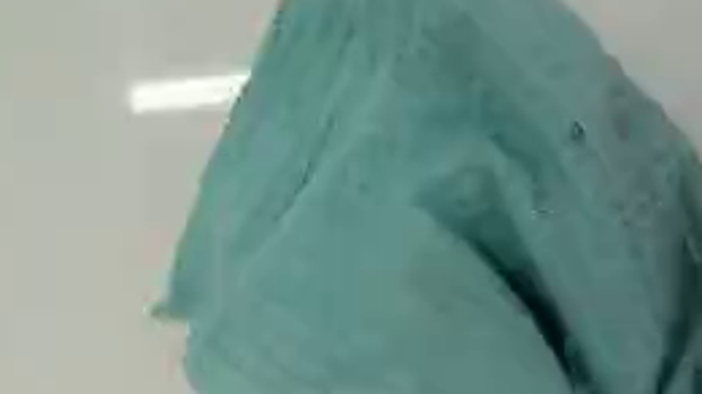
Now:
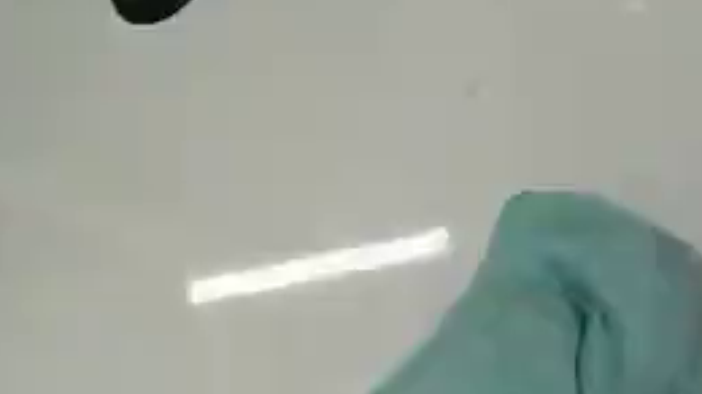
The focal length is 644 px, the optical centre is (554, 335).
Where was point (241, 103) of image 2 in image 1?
out of view
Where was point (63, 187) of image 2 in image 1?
out of view
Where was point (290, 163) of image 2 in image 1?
out of view
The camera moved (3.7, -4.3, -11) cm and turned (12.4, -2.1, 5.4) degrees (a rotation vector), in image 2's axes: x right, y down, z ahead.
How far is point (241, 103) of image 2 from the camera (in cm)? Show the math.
Same point in image 1: out of view, so can't triangulate
Estimated depth ≈ 41.5 cm
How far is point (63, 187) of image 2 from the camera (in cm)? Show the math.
Same point in image 1: out of view, so can't triangulate
Estimated depth ≈ 44.6 cm
